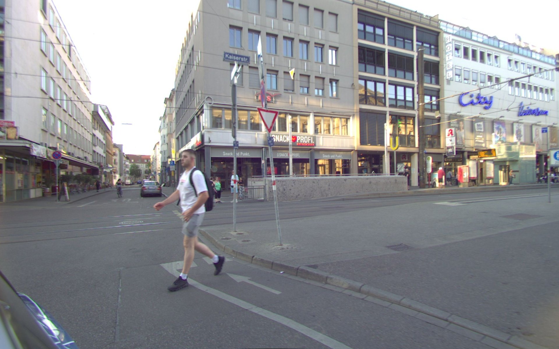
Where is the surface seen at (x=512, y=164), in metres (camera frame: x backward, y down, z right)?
(-31.12, -0.90, 25.44)

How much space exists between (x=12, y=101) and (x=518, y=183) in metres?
44.3

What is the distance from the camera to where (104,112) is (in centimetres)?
6443

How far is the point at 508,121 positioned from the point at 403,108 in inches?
795

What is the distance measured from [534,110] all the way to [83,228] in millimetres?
57793

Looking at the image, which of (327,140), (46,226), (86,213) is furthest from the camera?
(327,140)

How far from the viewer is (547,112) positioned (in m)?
45.4

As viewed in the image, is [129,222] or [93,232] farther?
[129,222]

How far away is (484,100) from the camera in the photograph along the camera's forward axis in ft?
127

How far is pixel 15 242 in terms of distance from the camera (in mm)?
7469

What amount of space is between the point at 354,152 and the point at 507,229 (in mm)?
22762

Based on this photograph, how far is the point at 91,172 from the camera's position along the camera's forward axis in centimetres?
4673

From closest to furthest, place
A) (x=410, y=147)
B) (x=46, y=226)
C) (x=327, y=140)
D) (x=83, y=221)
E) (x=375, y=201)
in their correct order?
(x=46, y=226), (x=83, y=221), (x=375, y=201), (x=327, y=140), (x=410, y=147)

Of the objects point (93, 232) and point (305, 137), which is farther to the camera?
point (305, 137)

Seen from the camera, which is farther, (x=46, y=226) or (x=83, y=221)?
(x=83, y=221)

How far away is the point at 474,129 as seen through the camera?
122 ft

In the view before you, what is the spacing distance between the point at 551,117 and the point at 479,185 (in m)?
30.7

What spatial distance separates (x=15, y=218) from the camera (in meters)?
12.4

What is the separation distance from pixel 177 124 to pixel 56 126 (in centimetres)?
1498

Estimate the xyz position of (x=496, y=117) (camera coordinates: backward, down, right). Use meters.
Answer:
(-39.95, -7.50, 30.44)

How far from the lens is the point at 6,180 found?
19052 millimetres

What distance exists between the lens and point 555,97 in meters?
46.8

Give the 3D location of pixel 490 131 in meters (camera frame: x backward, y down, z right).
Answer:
(-39.08, -5.49, 29.00)
